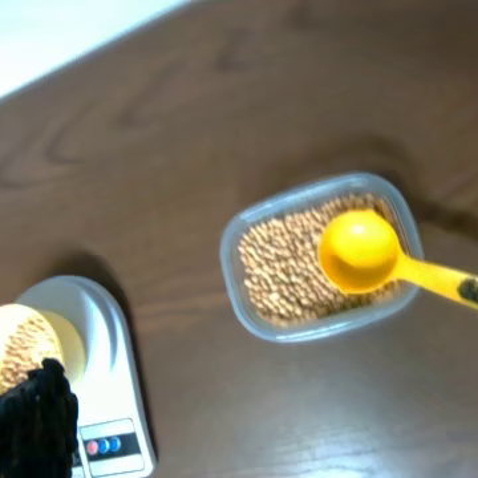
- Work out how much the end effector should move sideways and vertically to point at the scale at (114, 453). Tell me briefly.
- I'd say 16.4 centimetres left and 31.6 centimetres down.
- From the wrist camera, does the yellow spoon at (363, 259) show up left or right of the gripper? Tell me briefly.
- Right, that's it.
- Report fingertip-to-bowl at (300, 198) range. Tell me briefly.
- Around 28.3 centimetres, I'd say.
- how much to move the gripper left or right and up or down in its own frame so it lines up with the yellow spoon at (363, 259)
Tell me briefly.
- Shift 7.2 centimetres right and 9.0 centimetres down.
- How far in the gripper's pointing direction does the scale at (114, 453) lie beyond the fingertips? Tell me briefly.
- Looks like 23.6 centimetres.
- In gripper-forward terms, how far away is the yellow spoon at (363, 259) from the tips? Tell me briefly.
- About 23.8 centimetres, forward only.
